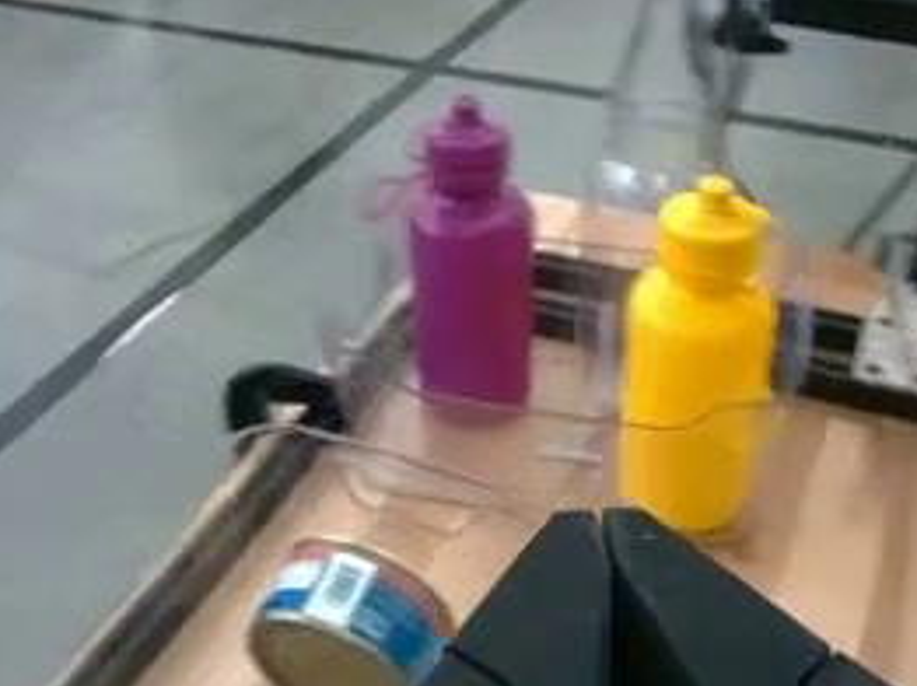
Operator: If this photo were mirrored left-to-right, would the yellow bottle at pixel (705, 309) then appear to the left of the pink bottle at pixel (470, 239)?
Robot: yes
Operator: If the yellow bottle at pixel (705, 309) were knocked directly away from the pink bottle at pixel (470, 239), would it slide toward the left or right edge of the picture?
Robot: right
